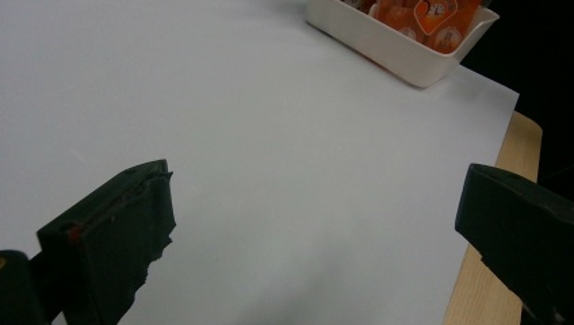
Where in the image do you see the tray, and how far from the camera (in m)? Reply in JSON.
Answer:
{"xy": [406, 57], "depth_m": 0.359}

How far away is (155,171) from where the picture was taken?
0.264 ft

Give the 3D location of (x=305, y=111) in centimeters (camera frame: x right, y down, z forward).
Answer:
(1.8, -4.8, 27.7)

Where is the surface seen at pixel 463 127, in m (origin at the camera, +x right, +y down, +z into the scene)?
(0.207, -0.040, 0.340)

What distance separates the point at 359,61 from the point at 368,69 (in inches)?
0.79

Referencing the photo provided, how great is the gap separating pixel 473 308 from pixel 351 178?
0.113m

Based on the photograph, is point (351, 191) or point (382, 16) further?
point (382, 16)

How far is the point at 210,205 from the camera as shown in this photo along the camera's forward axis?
0.587 ft

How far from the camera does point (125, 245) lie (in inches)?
2.58

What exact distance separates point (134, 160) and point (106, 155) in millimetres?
17

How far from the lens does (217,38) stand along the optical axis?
1.099ft

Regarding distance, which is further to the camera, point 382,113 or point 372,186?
point 382,113

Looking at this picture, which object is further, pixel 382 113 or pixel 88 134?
pixel 382 113

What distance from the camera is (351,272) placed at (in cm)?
17.2

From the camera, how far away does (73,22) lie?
0.282 metres

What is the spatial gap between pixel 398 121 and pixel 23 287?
1.036ft

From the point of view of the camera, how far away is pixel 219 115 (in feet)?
0.788

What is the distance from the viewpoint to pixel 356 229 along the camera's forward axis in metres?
0.195

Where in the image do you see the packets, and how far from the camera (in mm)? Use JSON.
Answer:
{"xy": [432, 14], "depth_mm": 349}
